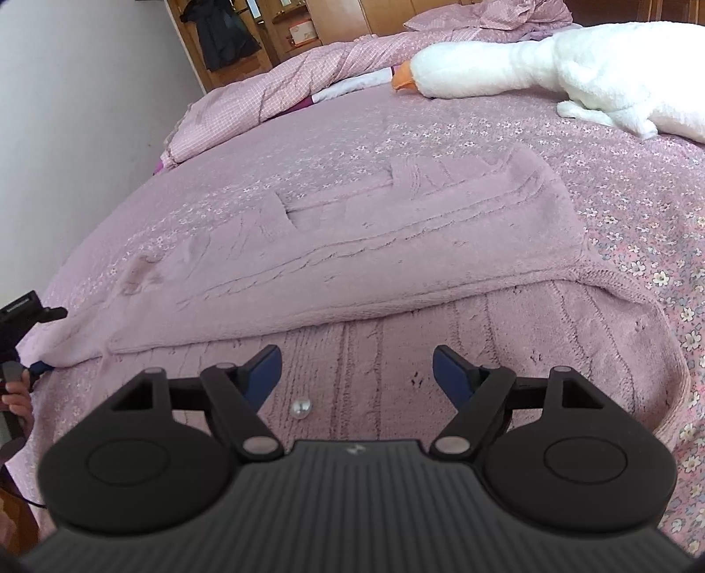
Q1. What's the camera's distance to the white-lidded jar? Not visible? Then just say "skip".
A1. skip

Q2. Please give distance of the white plush goose at (573,74) from the spot at (550,342). Not visible? Then just say "skip".
A2. 40.4 centimetres

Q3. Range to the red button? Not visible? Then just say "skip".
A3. skip

Q4. For this image, determine the depth of the spot at (617,265).
A4. 16.8 centimetres

Q5. Give the pixel coordinates of the silvery button. Not visible? Then just say "skip".
A5. (301,407)

Q6. Give the depth of the spot at (317,225) relative to the camera.
A6. 31.9 centimetres

